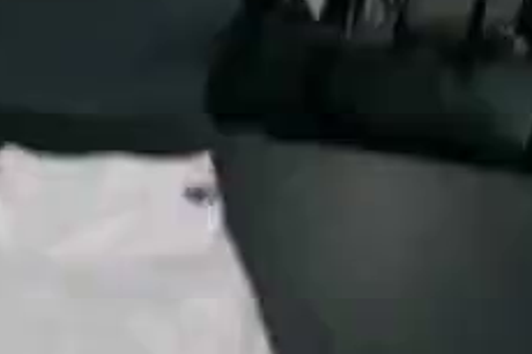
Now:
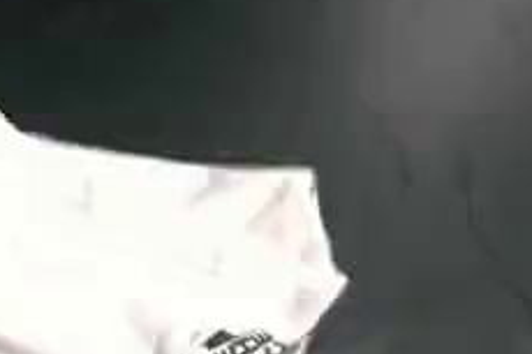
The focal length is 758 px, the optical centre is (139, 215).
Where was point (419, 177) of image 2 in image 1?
[341, 351]
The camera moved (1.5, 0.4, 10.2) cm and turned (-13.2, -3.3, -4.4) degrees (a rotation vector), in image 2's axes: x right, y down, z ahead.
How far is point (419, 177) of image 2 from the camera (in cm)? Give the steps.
In image 1: (341, 351)
Lens distortion: small
With the camera's turn undone = (341, 351) rotated by (13.2, 3.3, 4.4) degrees = (380, 193)
Disparity in x = 380 − 419 = -39 px
Pixels from centre = 380 − 139 = 241 px
Depth = (focal length × move right − pixels from centre × move ahead) ÷ disparity = (758 × 1.5 − 241 × 10.2) ÷ (-39) = (1137 − 2458.2) ÷ (-39) = -1321.2 ÷ (-39) = 33.9 cm
